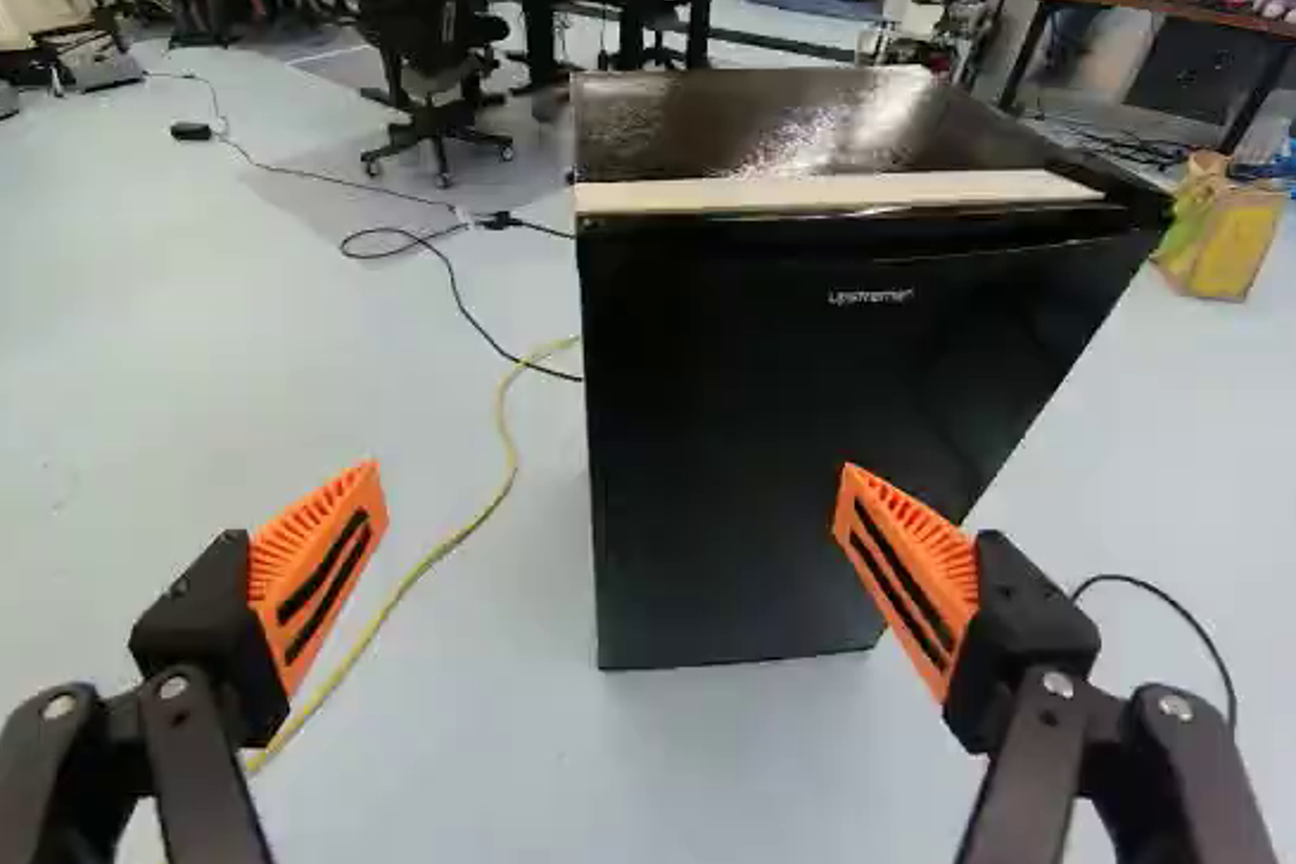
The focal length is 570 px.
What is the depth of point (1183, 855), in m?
0.079
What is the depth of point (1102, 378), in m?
1.465
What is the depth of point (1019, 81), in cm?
268.2
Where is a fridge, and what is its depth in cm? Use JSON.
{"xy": [803, 404], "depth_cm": 53.2}
